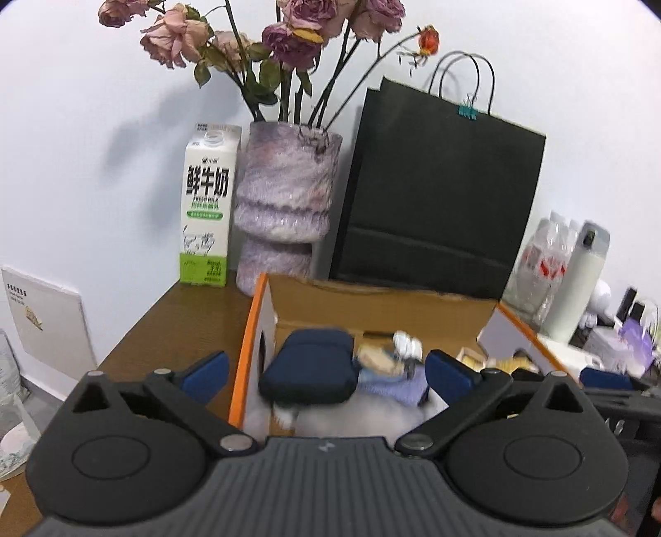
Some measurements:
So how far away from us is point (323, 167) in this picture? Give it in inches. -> Approx. 14.5 inches
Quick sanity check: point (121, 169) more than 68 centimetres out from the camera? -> No
